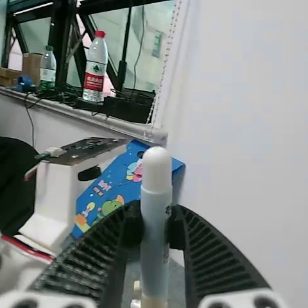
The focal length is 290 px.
From this vantage point, how far off is the rounded white cap at pixel (155, 186)? Reply in plain English.
The depth is 11.8 centimeters.
Say the depth of the spot at (84, 18). Reply in plain English.
Estimated at 191.6 centimeters.
Camera-to-spot at (279, 70) range? Reply in plain English.
53.3 centimeters or so.
Distance of the spot at (56, 19) from the lens? Reply in plain English.
Depth: 196.2 centimeters.
how far apart the spot at (84, 18) and the rounded white cap at pixel (155, 186)
Reply in plain English.
approx 205.6 centimeters
What is the true 3D distance from the spot at (170, 72) to the spot at (2, 26)? Reply in plain English.
I'd say 272.0 centimeters.
What's the camera's distance to the spot at (2, 26)? Reply in plain English.
Approximately 284.0 centimeters.
